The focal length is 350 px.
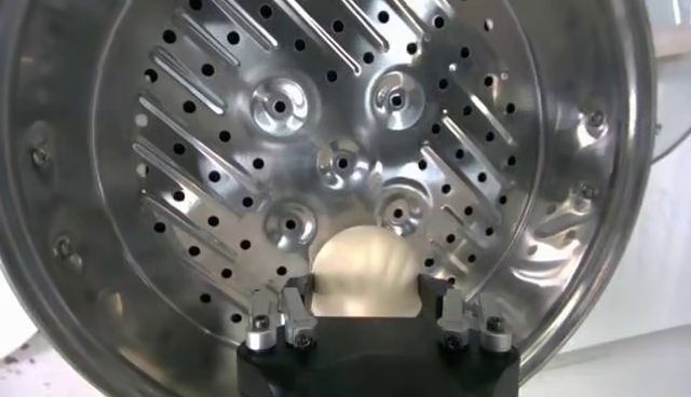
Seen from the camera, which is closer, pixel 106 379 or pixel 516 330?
pixel 106 379

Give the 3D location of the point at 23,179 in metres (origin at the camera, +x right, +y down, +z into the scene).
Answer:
(-0.131, -0.008, 0.141)

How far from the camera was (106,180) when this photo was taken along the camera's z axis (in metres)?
0.19

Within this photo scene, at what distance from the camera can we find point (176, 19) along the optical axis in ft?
0.60

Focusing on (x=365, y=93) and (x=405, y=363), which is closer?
(x=405, y=363)

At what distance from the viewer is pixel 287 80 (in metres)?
0.20

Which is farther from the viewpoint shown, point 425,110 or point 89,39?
point 425,110

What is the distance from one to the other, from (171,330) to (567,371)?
0.50 meters

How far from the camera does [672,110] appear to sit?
16.66 inches

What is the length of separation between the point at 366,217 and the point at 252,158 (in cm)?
8.0

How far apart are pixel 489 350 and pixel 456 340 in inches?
0.55

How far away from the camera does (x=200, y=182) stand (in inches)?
8.21

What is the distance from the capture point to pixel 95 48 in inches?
6.64

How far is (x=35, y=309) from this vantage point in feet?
0.46

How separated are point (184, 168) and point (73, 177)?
0.05 m

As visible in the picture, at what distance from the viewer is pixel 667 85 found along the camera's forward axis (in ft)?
1.36

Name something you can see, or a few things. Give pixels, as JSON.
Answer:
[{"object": "baozi", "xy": [365, 270]}]

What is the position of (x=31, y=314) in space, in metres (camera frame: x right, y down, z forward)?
(-0.126, 0.046, 0.140)
